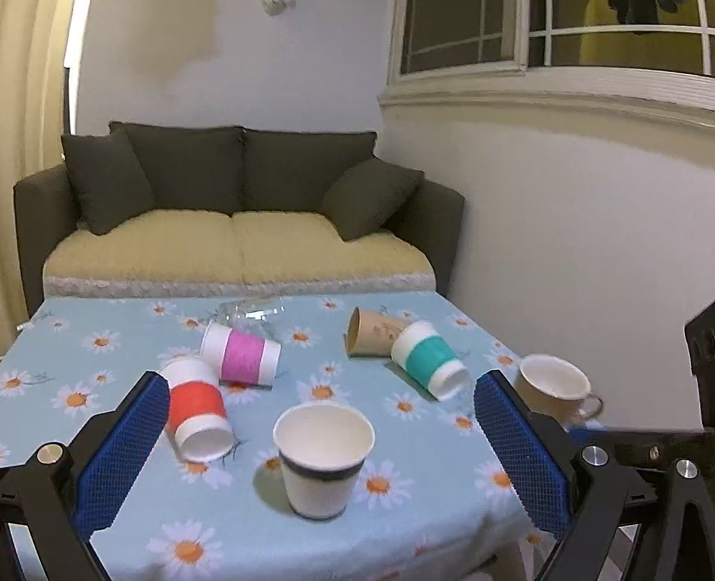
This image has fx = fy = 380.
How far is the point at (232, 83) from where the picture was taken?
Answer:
Looks like 133.4 cm.
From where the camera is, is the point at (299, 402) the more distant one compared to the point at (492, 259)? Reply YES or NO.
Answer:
NO
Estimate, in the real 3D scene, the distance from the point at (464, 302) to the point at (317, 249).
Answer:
~49.0 cm
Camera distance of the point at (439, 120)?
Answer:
121.2 cm.
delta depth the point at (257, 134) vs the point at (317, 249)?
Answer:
That's about 27.3 cm.
